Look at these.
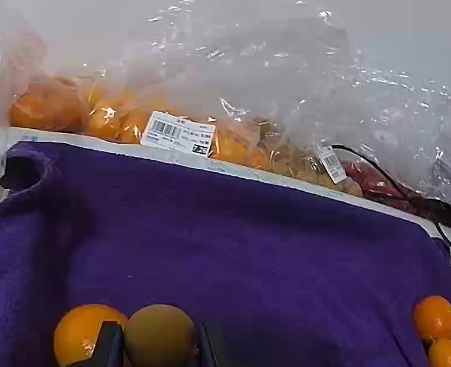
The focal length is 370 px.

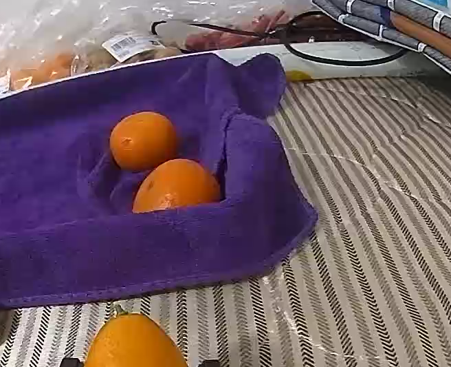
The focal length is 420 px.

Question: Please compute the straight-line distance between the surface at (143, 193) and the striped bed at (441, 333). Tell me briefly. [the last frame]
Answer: About 14.0 cm, straight-line.

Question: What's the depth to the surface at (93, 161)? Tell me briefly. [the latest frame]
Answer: The surface at (93, 161) sits about 26.7 cm away.

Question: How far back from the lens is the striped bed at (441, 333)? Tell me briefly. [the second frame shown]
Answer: That's 14.5 cm.

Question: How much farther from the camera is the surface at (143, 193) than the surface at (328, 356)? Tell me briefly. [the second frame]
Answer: by 4.2 cm

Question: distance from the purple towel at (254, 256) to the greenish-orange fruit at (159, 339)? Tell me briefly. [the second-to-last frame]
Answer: About 13.7 cm.

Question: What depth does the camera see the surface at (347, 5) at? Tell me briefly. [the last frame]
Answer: That's 33.5 cm.

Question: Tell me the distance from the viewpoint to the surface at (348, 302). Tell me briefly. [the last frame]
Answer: Around 16.4 cm.

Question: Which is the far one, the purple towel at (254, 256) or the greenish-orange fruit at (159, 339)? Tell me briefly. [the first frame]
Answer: That would be the purple towel.

